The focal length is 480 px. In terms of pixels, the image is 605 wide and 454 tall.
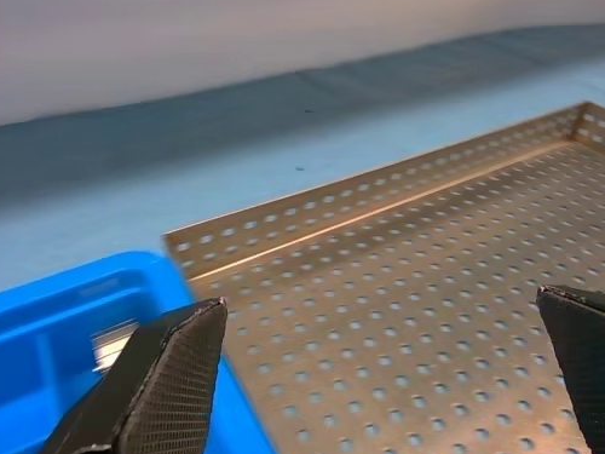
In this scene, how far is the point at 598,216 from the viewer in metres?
0.36

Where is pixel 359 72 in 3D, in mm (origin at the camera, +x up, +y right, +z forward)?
(195, 73, 604)

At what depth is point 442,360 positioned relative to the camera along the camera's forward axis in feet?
0.86

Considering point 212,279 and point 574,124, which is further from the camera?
point 574,124

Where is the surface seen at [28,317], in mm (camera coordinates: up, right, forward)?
(-44, -132, 236)

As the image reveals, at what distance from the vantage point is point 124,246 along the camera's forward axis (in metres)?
0.36

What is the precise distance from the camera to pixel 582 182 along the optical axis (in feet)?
1.30

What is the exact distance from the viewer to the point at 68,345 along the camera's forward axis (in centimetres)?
24.4

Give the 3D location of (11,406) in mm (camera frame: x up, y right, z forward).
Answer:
(-89, -145, 243)

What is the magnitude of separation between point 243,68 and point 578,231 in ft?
1.38

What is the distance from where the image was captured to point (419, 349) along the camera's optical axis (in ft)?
0.87

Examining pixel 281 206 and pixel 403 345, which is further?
pixel 281 206

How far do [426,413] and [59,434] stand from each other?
0.21 meters

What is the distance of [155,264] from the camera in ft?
0.86

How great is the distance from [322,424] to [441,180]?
0.762 feet

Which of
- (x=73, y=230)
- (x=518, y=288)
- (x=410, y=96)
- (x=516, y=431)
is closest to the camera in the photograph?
(x=516, y=431)

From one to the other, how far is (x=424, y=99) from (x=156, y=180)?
1.034 ft

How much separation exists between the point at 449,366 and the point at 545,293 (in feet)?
0.57

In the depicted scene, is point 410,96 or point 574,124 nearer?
point 574,124

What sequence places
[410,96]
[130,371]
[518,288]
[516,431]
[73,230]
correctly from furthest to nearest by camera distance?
[410,96], [73,230], [518,288], [516,431], [130,371]

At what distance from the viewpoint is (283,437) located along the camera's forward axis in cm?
22.5

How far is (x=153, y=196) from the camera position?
41.3cm

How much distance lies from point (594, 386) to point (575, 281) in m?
0.26
